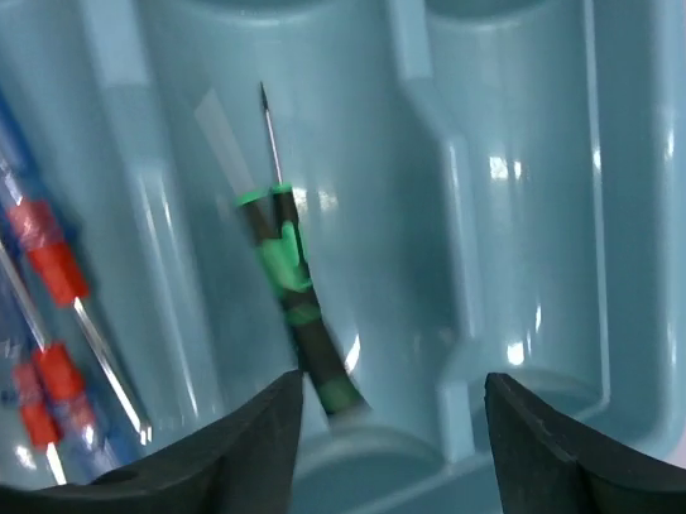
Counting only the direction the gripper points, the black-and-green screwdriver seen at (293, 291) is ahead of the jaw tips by 8.1 centimeters.
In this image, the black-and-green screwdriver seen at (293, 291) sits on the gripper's left.
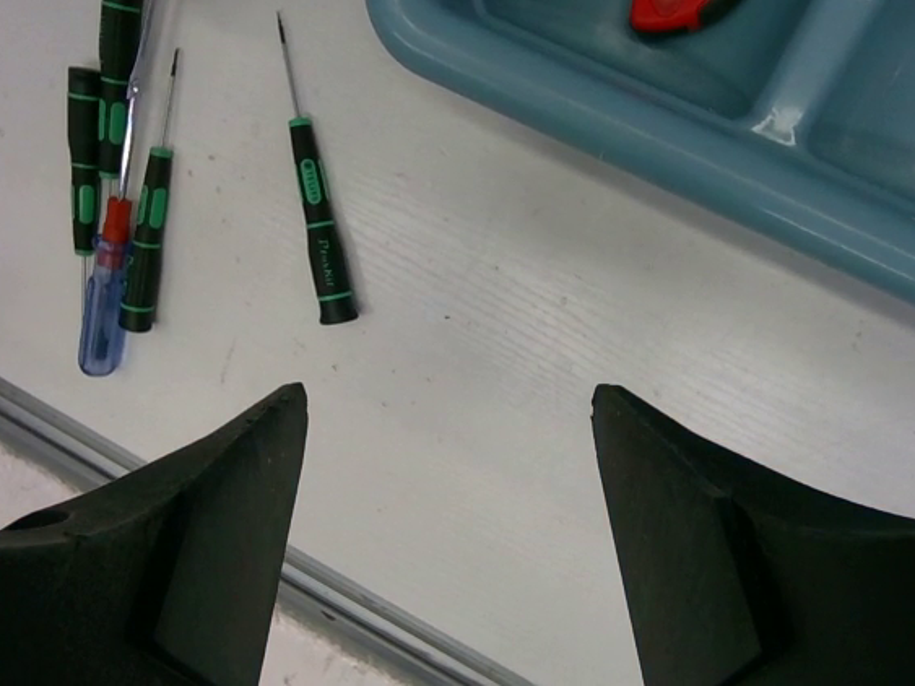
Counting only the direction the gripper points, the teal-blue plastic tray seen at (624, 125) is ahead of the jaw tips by 7.6 centimeters.
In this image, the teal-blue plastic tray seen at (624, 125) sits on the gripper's right.
